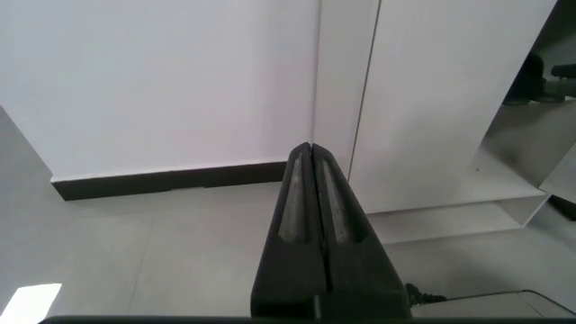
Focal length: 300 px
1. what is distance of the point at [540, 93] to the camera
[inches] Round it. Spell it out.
Seventeen inches.
